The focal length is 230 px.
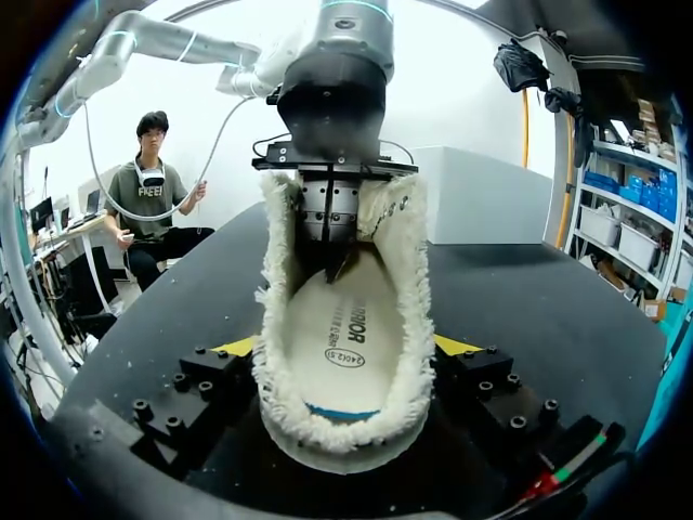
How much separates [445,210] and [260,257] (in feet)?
0.842

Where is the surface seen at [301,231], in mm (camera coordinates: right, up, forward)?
(-37, 21, 175)

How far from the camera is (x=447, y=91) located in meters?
1.184

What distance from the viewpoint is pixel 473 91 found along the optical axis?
1157mm

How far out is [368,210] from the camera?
188mm

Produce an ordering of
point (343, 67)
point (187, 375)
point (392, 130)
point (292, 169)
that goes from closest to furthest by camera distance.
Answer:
point (187, 375), point (343, 67), point (292, 169), point (392, 130)

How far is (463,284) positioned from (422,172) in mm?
198

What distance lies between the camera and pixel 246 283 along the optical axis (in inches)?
7.92

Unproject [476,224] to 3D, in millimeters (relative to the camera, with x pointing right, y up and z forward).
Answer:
(202, 53, 318)

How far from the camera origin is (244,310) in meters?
0.162

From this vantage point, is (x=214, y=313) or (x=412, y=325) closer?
(x=412, y=325)

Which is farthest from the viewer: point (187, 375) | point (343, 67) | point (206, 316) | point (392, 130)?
point (392, 130)

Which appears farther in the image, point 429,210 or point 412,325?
point 429,210

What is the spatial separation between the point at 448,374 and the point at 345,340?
5.2 centimetres

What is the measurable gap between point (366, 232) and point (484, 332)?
127 millimetres

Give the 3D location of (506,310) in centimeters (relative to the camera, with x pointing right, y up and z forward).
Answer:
(14.0, -4.7, 16.5)

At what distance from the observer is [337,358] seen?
9.4cm

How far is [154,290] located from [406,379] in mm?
247

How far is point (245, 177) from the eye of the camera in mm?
1395

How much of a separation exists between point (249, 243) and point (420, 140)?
1.450 metres

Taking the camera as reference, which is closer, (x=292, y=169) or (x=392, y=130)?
(x=292, y=169)

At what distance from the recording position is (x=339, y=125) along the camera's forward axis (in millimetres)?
135

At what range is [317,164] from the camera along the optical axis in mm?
166
